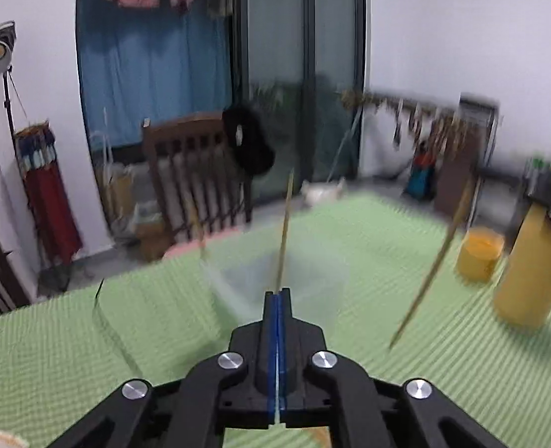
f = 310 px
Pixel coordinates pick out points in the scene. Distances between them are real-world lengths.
[INFO] Euclidean distance pixel (365, 23) to pixel (382, 72): 1.7 ft
[INFO] pixel (190, 6) z-depth: 7.1 ft
[INFO] pixel (125, 244) camera range: 6.6 ft
[INFO] camera distance pixel (138, 229) minus pixel (65, 48): 1.9 ft
[INFO] which farther pixel (33, 208) or pixel (382, 72): Pixel (382, 72)
[INFO] measured depth of pixel (365, 23): 7.6 ft
